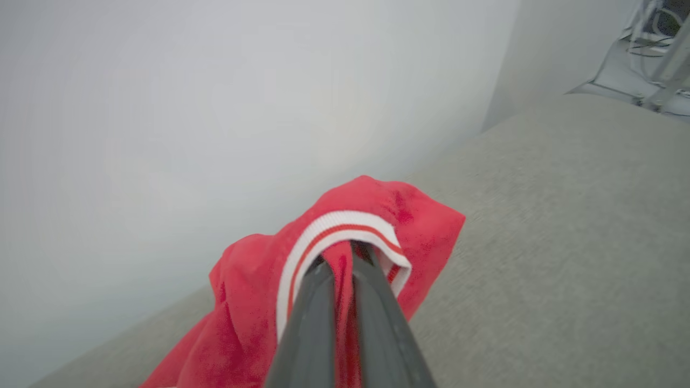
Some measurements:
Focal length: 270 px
Tell me how far into the scene the point at (448, 303) sits, measured from the camera.
Answer: about 235 millimetres
Tell me how far into the scene the point at (608, 373) sits, measured from the camera.
Answer: about 180 millimetres
Tell me how far into the scene the point at (556, 181) sits, measured from the camera.
Answer: about 333 millimetres
